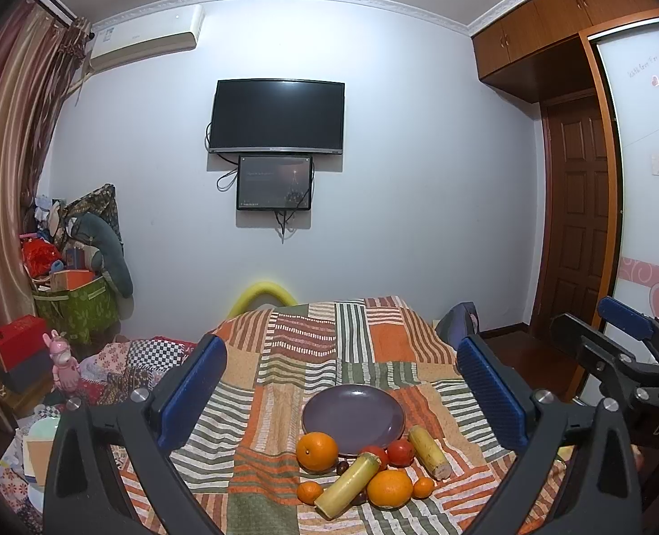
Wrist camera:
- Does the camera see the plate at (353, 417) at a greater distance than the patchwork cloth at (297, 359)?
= No.
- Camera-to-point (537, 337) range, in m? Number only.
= 1.81
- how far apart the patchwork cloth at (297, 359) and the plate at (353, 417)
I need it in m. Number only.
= 0.23
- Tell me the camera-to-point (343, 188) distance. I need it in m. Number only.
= 1.51
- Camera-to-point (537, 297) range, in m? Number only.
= 1.85
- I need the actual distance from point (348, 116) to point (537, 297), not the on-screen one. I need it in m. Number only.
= 2.05
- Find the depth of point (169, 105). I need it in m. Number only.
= 1.22
